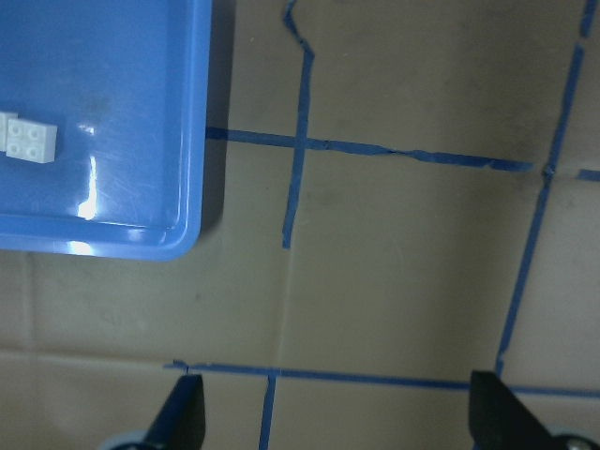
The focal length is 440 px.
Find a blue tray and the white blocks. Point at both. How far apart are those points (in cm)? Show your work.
Blue tray: at (192, 140), depth ≈ 36.6 cm
White blocks: at (28, 138), depth ≈ 37.1 cm
Difference across the image ≈ 14.2 cm
Depth difference = 37.1 - 36.6 = 0.5 cm
Distance = √(difference across the image² + depth difference²) = √(14.2² + 0.5²) = 14.2 cm
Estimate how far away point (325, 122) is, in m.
0.394
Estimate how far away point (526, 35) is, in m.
0.381
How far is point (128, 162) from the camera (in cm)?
39.9
